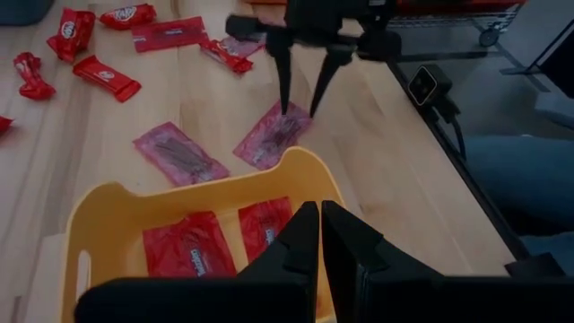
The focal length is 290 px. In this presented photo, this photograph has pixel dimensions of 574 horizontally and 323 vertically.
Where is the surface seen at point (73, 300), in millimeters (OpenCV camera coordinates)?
(-145, 92, 194)

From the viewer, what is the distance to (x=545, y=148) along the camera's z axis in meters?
0.646

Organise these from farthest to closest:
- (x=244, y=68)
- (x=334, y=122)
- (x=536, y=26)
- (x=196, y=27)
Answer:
(x=536, y=26) > (x=196, y=27) > (x=244, y=68) > (x=334, y=122)

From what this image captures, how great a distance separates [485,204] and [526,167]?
15.98 inches

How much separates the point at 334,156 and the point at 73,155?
1.002 ft

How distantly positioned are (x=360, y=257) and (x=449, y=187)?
0.350 meters

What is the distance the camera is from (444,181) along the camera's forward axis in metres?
0.365

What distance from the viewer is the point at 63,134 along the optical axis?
340 mm

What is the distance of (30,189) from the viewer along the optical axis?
298mm

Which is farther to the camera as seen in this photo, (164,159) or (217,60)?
(217,60)

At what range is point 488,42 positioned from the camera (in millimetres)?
2161

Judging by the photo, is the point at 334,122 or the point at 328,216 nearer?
the point at 328,216

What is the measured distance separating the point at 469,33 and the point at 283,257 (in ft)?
9.119

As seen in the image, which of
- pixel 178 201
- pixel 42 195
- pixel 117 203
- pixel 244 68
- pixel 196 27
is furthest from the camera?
pixel 196 27

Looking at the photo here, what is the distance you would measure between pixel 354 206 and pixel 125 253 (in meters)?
0.237

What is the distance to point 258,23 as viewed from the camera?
30.3 centimetres

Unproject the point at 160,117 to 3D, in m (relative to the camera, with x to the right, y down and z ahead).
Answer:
(-0.165, -0.060, 0.371)

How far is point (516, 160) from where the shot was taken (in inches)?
25.63

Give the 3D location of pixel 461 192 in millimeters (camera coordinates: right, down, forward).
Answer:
(215, 35, 359)

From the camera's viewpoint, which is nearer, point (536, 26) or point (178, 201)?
point (178, 201)

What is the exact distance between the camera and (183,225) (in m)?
0.277

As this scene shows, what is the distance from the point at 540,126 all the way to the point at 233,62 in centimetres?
204.1

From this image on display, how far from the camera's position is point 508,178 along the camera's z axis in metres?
0.649
